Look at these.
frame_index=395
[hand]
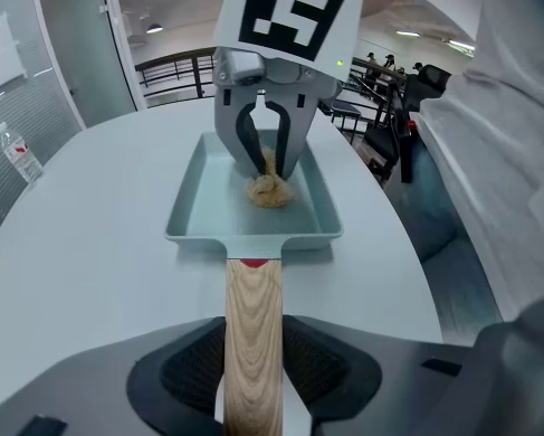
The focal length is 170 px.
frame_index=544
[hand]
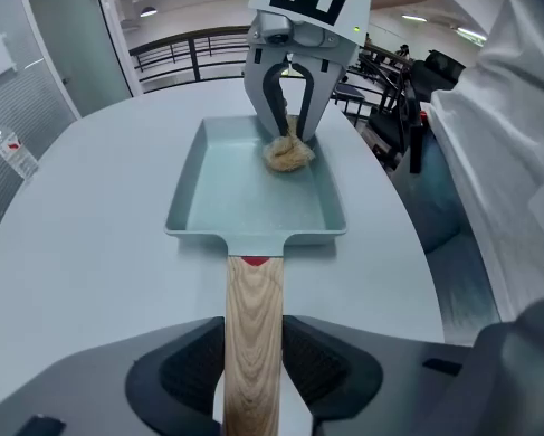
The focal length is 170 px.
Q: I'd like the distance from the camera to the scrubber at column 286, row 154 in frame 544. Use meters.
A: 0.191 metres
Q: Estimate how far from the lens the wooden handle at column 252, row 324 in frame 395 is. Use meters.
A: 0.090 metres
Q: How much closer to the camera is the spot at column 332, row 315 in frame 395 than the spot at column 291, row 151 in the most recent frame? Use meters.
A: 0.062 metres
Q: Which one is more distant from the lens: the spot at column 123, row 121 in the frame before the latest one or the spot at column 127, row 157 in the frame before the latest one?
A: the spot at column 123, row 121 in the frame before the latest one
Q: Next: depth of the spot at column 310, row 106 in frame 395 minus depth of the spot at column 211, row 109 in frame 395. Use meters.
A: -0.235 metres
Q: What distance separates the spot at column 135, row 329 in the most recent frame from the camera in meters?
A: 0.096 metres
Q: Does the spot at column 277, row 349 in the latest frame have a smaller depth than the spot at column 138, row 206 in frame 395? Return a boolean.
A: true
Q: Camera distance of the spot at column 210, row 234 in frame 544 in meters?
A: 0.121 metres
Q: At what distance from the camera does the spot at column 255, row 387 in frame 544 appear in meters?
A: 0.068 metres
